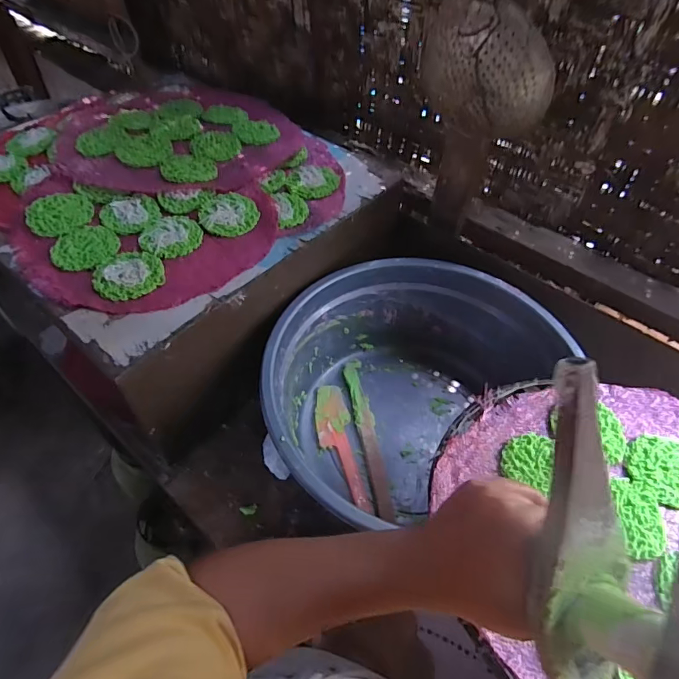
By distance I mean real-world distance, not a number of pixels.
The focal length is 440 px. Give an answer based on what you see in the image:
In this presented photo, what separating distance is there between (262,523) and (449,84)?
2.066 feet

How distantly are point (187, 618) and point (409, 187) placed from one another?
0.783m

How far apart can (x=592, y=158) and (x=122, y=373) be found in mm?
755

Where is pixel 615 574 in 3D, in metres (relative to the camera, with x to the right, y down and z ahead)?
(0.151, 0.129, 0.246)

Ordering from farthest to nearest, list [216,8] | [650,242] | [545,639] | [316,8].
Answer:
[216,8], [316,8], [650,242], [545,639]

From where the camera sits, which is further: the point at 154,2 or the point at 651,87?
the point at 154,2

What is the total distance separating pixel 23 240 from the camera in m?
0.568

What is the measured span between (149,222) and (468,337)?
1.687 feet

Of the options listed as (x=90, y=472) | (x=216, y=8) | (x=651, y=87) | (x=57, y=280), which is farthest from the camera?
(x=90, y=472)

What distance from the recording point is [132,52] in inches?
44.74

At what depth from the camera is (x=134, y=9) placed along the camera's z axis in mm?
1086

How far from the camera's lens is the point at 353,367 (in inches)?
30.02

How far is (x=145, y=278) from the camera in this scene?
21.08 inches

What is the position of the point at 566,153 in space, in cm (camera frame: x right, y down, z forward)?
(37.2, -30.7, 73.3)

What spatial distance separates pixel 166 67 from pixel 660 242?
125.5cm

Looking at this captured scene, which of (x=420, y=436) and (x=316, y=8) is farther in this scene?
(x=316, y=8)

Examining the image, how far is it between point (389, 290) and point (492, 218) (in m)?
0.255

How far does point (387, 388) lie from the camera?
74.2 cm

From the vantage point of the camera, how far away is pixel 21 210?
23.54 inches

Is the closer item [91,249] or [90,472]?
[91,249]

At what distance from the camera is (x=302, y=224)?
2.048 ft

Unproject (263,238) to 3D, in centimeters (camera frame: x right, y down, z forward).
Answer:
(-10.3, -13.9, 60.2)

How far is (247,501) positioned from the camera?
2.016ft
